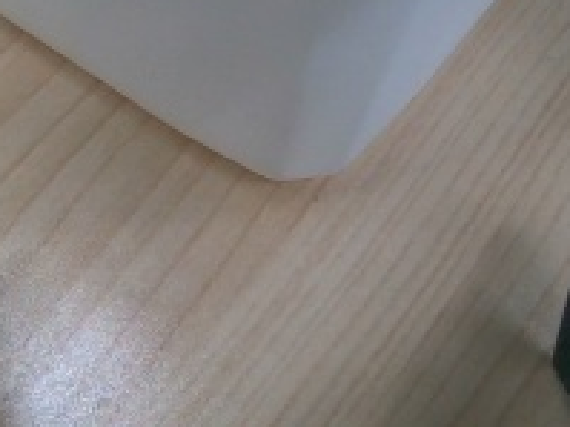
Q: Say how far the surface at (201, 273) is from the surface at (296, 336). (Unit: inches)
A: 0.7 inches
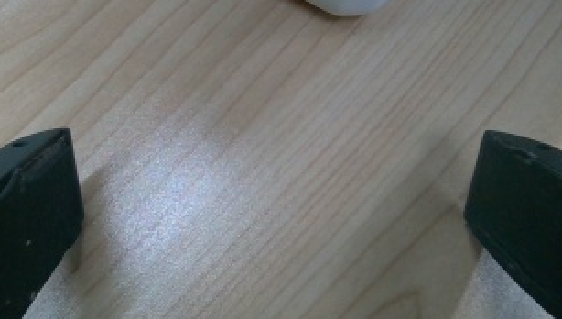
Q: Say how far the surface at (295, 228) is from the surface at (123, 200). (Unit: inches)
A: 1.7 inches
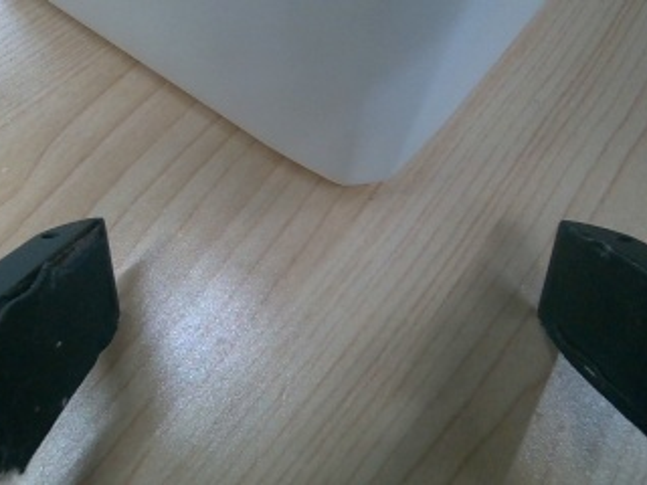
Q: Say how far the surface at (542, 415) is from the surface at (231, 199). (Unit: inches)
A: 3.4 inches
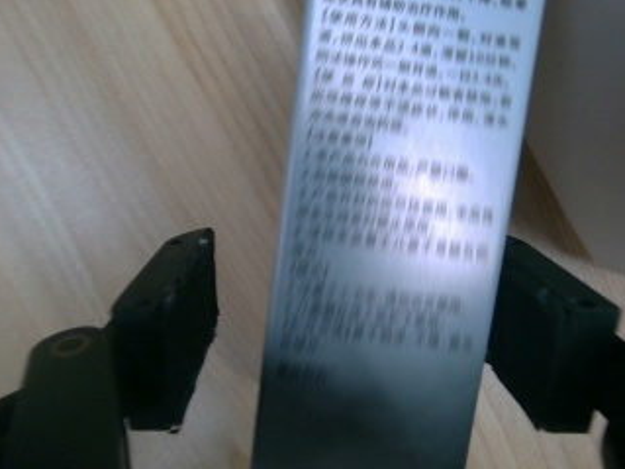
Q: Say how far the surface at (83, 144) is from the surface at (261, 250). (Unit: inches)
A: 2.9 inches
